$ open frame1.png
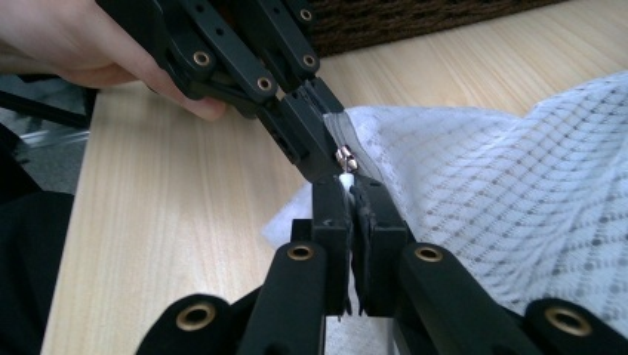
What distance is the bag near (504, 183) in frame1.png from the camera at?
approx. 15.0cm
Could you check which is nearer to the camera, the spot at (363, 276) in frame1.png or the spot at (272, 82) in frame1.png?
the spot at (363, 276) in frame1.png
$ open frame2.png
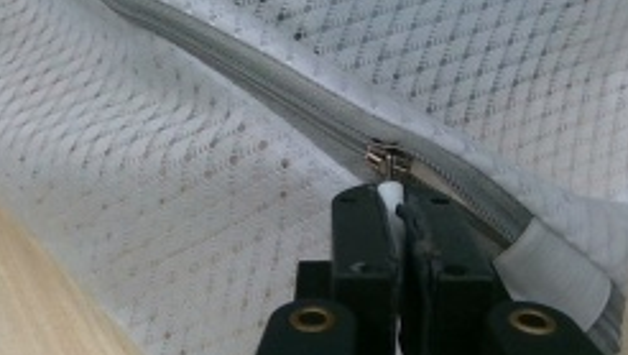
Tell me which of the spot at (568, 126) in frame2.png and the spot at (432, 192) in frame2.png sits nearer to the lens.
the spot at (432, 192) in frame2.png
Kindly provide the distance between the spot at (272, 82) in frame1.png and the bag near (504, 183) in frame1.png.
approx. 11.6cm
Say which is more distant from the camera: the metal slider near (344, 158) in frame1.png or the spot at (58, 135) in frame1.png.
the spot at (58, 135) in frame1.png
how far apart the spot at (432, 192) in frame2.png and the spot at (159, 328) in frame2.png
approx. 8.6cm
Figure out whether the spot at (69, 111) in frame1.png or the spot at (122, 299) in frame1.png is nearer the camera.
the spot at (122, 299) in frame1.png
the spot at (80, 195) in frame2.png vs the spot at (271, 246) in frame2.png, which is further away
the spot at (80, 195) in frame2.png
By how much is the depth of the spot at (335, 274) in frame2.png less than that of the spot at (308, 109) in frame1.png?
5.0cm
